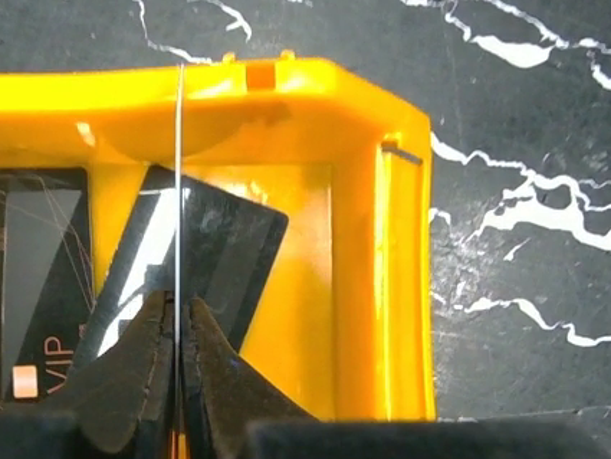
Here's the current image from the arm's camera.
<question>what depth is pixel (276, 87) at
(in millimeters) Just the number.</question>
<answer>151</answer>
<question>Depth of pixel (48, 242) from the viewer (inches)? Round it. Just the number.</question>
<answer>8</answer>
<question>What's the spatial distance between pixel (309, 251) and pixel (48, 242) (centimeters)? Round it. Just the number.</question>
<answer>9</answer>
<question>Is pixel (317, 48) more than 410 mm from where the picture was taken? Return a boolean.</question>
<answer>false</answer>
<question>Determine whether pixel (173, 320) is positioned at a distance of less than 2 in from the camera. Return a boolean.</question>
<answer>false</answer>
